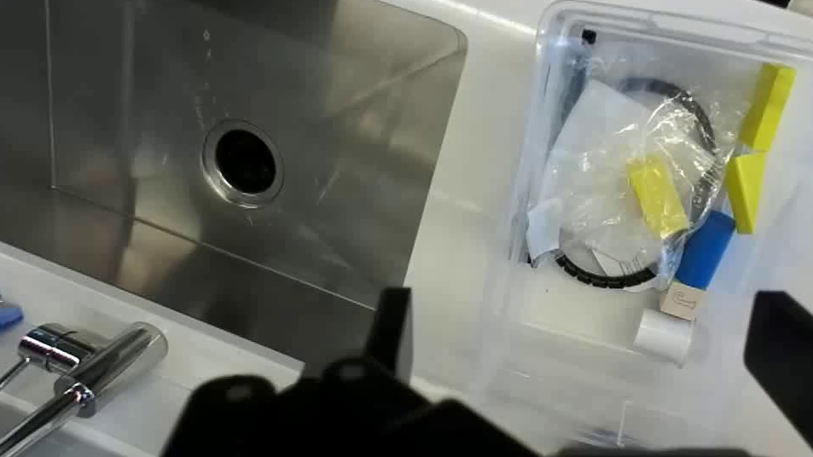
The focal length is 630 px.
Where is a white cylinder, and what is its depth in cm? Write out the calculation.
Position in the image: (664, 335)
Edge pixels: (638, 327), (691, 346)
Size in pixels = √((691 − 638)² + (346 − 327)²) = 56 px
True size ≈ 4.6 cm
Depth = focal length × true size ÷ size in pixels = 630 × 4.6 ÷ 56 = 51.8 cm
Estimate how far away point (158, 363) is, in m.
0.751
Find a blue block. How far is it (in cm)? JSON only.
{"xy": [705, 248], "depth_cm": 50.8}
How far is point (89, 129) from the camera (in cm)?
84.2
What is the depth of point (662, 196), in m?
0.495
